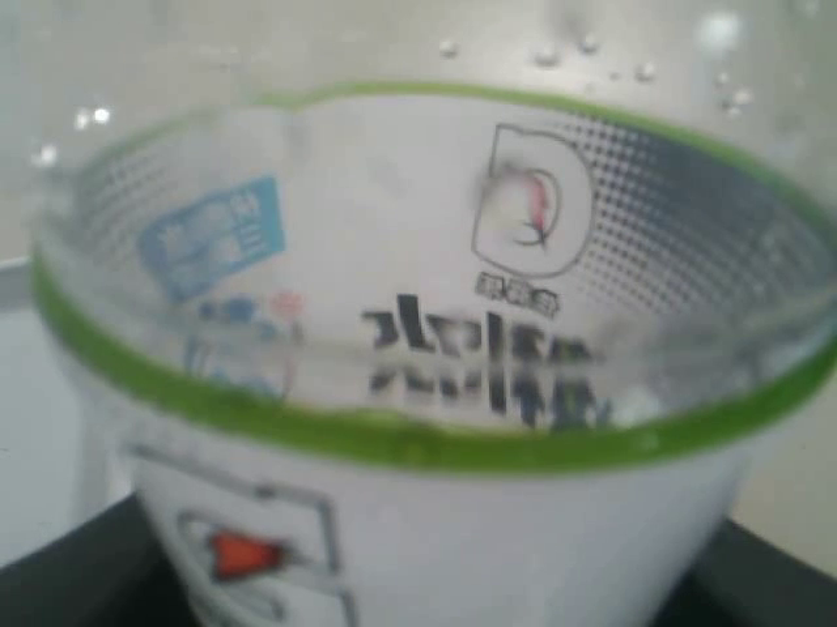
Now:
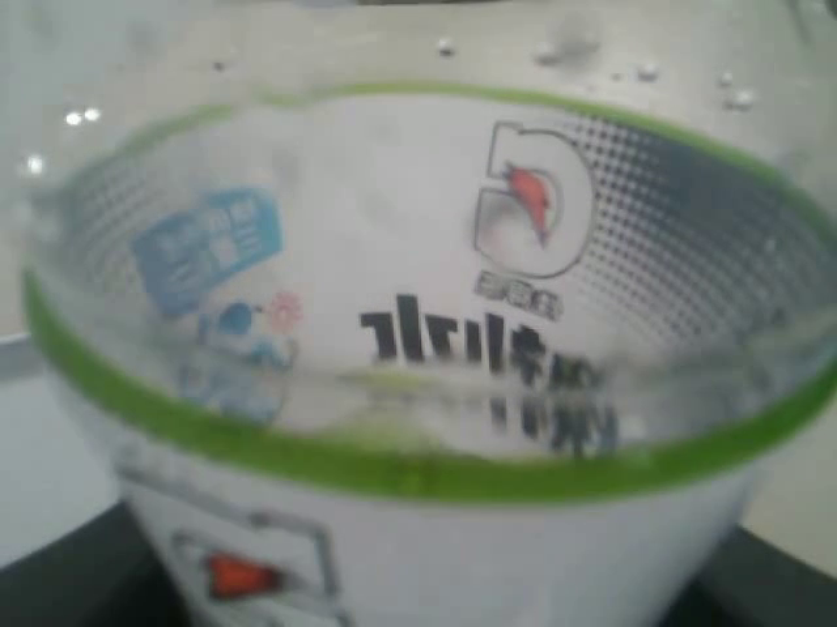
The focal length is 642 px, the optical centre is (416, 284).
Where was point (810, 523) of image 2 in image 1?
[804, 499]
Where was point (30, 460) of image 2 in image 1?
out of view
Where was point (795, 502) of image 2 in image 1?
[790, 477]
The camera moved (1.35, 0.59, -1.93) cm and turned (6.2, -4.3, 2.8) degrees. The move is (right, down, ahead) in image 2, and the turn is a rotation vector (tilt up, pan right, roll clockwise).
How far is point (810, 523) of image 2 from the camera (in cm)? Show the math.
Same point in image 1: (804, 499)
Lens distortion: small
With the camera's turn undone = (804, 499) rotated by (-6.2, 4.3, -2.8) degrees = (905, 571)
Shift in x = 905 - 810 = 95 px
Pixels from centre = 905 - 416 = 489 px
Depth = (focal length * move right - pixels from centre * move ahead) / shift = (642 * 1.35 - 489 * (-1.93)) / 95 = (866.7 - (-943.77)) / 95 = 1810.47 / 95 = 19.1 cm
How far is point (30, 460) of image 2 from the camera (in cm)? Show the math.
Same point in image 1: out of view, so can't triangulate
Estimated depth: about 25.0 cm
